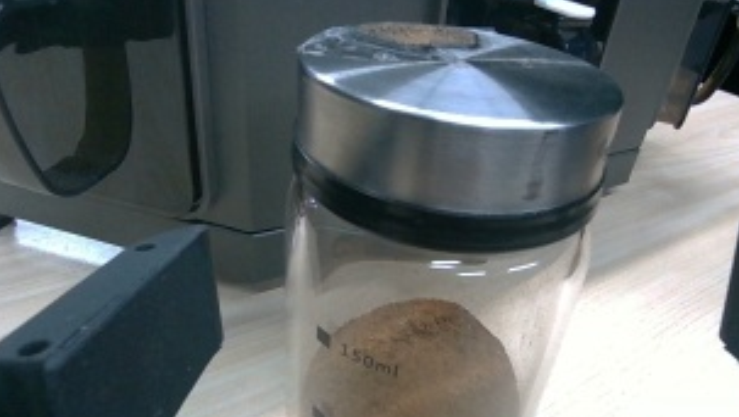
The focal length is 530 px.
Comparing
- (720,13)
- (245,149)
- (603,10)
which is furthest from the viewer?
(720,13)

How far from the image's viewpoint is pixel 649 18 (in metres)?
0.208

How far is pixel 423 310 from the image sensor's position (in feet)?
0.264

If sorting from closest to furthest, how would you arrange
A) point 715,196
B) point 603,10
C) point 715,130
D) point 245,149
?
point 245,149 < point 603,10 < point 715,196 < point 715,130

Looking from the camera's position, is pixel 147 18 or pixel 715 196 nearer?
pixel 147 18

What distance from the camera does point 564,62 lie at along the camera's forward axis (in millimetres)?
76

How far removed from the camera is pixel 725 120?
41.0 cm

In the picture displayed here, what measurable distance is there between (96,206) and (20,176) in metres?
0.039

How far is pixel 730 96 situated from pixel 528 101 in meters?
0.540

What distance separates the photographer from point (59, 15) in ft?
0.449

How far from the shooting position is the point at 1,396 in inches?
2.26

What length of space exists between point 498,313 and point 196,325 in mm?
47

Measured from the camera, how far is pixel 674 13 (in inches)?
8.42

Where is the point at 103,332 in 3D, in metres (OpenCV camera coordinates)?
(-0.030, 0.014, 0.064)

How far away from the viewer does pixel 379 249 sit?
79 mm

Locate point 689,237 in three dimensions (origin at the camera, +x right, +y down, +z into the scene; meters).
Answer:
(0.156, 0.014, 0.243)

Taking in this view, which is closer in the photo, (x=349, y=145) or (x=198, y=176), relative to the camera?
(x=349, y=145)

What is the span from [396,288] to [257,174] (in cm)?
9.0

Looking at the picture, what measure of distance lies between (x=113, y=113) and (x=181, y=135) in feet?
0.068

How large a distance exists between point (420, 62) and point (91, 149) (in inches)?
4.84

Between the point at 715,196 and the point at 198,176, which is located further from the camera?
the point at 715,196

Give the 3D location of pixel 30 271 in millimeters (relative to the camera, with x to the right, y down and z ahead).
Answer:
(-113, 21, 190)

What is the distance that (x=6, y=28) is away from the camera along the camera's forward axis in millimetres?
125
